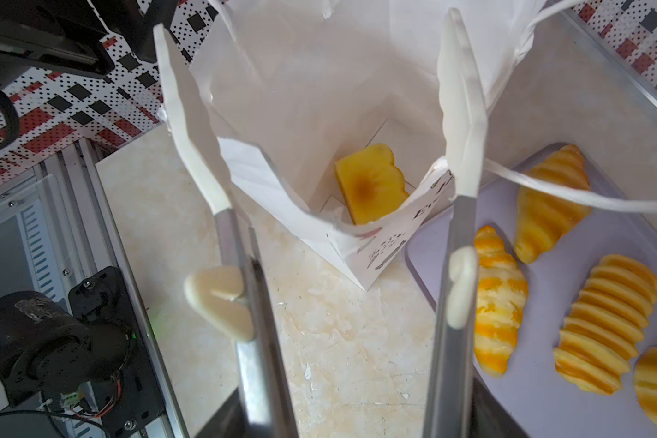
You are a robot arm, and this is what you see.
1. The ridged roll should sit in the middle of the final image. Trimming is not allowed, only adding canvas: which side, right or left?
right
2. If the image is covered over from the top downward, is the ridged roll hidden before the toast block at pixel (372, 183)?
no
3. Which side of the toast block at pixel (372, 183) needs a block so the ridged roll can't slide sideways into it, left or right, from the camera's view?
right
